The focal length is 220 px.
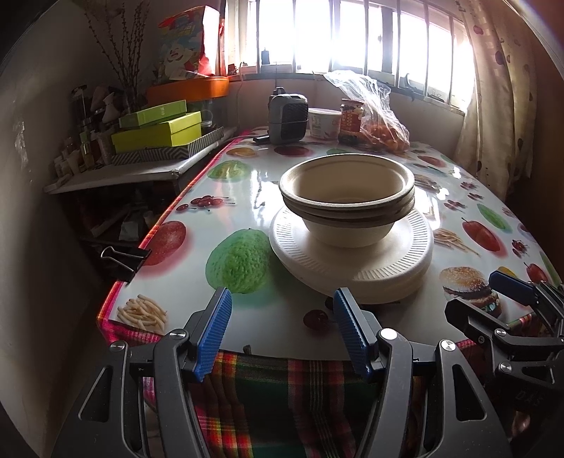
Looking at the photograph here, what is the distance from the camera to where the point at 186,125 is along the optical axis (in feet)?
1.614

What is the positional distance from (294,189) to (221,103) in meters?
0.685

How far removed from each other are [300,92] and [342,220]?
2.530ft

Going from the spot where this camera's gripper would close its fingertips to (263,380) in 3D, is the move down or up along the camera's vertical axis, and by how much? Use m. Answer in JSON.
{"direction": "down", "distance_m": 0.066}

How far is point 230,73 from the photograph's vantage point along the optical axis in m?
0.684

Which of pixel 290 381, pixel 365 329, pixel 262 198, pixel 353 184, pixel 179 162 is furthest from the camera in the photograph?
pixel 179 162

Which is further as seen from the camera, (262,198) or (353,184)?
(262,198)

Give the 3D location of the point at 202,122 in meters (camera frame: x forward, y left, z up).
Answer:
(0.597, 0.253, 0.368)

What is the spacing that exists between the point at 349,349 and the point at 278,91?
0.580 m

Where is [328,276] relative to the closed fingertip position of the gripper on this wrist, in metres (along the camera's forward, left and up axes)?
(0.035, -0.038, 0.004)

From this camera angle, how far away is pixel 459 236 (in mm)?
240

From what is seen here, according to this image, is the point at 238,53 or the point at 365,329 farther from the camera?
the point at 238,53

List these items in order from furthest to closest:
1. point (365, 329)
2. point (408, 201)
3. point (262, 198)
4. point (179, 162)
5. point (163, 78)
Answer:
point (163, 78)
point (179, 162)
point (262, 198)
point (408, 201)
point (365, 329)

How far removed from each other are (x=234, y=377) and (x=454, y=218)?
1.241ft

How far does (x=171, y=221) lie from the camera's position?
0.264 meters

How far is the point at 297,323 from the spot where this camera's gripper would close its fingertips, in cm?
4.6

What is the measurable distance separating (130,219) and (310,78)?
84.4cm

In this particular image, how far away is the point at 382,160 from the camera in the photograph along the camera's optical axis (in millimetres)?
214

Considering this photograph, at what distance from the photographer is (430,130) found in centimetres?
68.4

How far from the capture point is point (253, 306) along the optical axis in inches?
6.77

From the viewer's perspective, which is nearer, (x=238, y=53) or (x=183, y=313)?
(x=183, y=313)

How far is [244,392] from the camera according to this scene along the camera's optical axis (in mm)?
123

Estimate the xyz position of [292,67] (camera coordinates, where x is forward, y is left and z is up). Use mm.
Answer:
(647, -46, 651)

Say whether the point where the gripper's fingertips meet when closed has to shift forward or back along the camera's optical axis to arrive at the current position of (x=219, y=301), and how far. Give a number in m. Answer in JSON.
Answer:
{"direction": "back", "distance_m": 0.027}

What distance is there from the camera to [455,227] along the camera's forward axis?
0.258 m

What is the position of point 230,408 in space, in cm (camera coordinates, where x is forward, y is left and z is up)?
(11.9, 3.7, -12.7)
